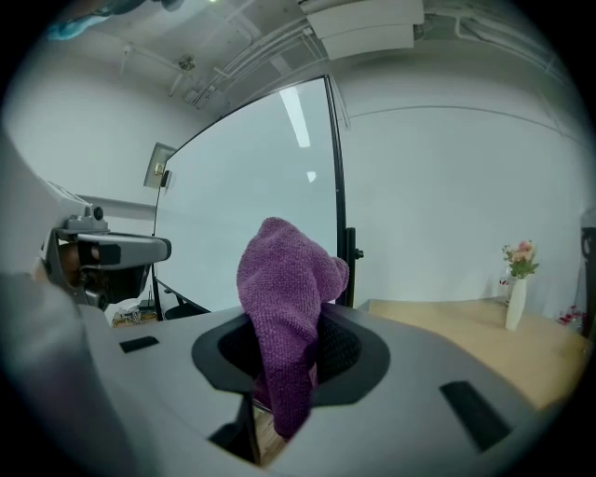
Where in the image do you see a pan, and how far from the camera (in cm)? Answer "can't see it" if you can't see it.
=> can't see it
